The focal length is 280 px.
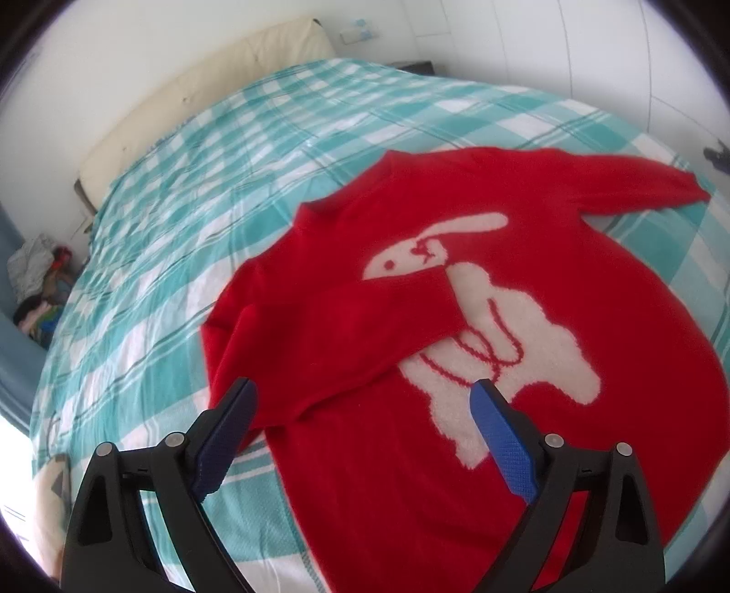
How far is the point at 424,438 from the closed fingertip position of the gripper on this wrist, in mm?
68

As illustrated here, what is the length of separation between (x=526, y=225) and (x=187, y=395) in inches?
14.51

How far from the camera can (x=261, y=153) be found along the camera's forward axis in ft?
2.168

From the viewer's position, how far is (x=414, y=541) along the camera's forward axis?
0.386 feet

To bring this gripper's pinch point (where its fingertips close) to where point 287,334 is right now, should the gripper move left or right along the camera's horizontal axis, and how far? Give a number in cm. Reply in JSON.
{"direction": "left", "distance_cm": 6.3}

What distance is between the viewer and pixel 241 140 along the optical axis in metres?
0.847

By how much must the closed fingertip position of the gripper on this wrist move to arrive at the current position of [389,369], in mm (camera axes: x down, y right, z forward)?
(12, 20, 65)

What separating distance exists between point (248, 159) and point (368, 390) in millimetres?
755

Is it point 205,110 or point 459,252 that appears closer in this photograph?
point 459,252

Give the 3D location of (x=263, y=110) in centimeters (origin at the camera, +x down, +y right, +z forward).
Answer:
(-81.6, -41.3, 93.6)

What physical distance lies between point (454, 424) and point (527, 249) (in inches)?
6.13

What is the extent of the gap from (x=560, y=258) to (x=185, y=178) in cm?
112.9

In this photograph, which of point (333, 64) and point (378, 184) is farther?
point (333, 64)

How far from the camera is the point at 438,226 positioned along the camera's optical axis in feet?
0.840

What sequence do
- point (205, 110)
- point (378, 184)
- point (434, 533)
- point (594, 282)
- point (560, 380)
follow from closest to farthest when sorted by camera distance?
point (434, 533) < point (560, 380) < point (594, 282) < point (378, 184) < point (205, 110)

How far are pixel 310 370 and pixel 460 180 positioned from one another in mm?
248

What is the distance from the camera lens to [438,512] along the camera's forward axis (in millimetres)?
125

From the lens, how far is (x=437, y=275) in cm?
22.3

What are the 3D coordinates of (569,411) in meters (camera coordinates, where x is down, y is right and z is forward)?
(0.064, 0.124, 0.125)

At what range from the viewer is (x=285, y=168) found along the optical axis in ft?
1.609

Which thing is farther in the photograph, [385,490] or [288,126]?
[288,126]

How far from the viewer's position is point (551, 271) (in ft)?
0.624

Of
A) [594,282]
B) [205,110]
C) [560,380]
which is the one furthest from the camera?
[205,110]

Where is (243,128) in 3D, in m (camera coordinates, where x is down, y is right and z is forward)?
(-0.706, -0.476, 0.908)

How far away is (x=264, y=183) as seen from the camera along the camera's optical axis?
1.539ft

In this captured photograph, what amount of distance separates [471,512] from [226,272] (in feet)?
1.142

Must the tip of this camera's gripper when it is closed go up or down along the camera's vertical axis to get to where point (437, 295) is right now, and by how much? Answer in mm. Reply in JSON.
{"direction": "up", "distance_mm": 40}
